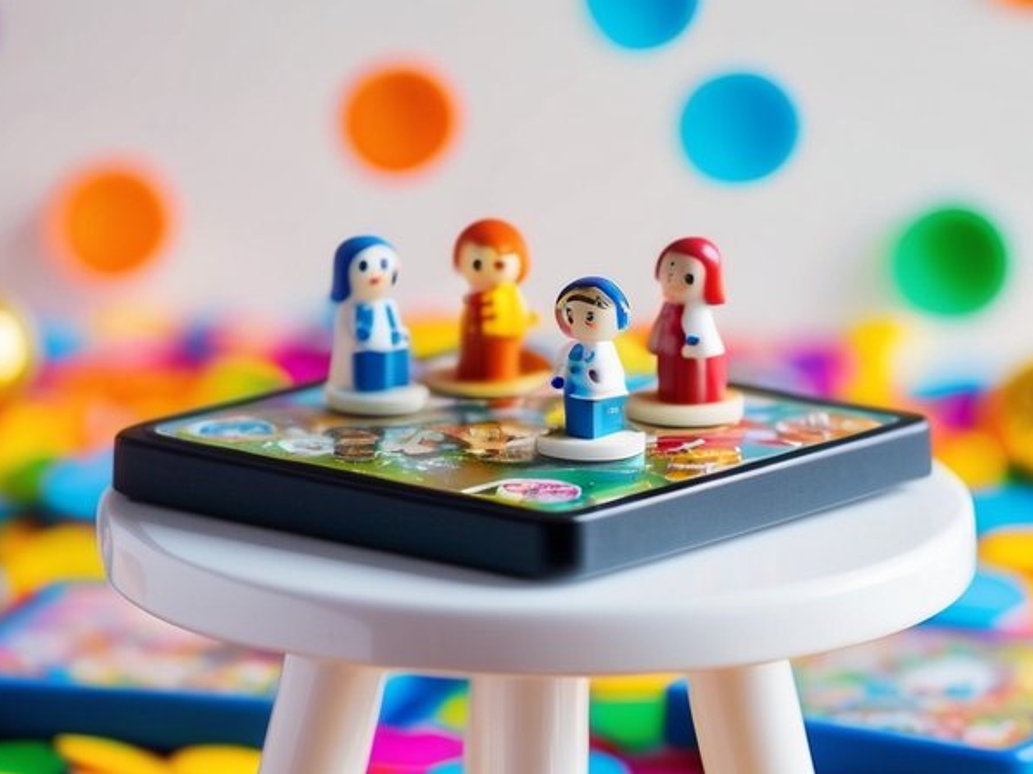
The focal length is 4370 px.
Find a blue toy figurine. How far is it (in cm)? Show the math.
Position in the image: (591, 375)
Opposite edges: (591, 273), (593, 462)
Apparent size = √((593 - 591)² + (462 - 273)²) = 189 px
Actual size ≈ 3.1 cm
Distance = focal length · actual size / apparent size = 4370 · 3.1 / 189 = 71.7 cm
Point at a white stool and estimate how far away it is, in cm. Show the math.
Position in the image: (541, 740)
Opposite edges: (263, 766), (969, 576)
Apparent size = √((969 - 263)² + (766 - 576)²) = 731 px
Actual size ≈ 11.8 cm
Distance = focal length · actual size / apparent size = 4370 · 11.8 / 731 = 70.5 cm
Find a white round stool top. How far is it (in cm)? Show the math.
Position in the image: (553, 619)
Opposite edges: (125, 593), (963, 588)
Apparent size = √((963 - 125)² + (593 - 588)²) = 838 px
Actual size ≈ 13.3 cm
Distance = focal length · actual size / apparent size = 4370 · 13.3 / 838 = 69.4 cm
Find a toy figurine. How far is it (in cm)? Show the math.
Position in the image: (688, 342)
Opposite edges: (686, 425), (690, 239)
Apparent size = √((690 - 686)² + (425 - 239)²) = 186 px
Actual size ≈ 3.2 cm
Distance = focal length · actual size / apparent size = 4370 · 3.2 / 186 = 75.2 cm
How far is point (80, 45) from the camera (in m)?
1.127
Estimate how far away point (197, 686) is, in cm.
90.9
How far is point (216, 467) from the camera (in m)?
0.728
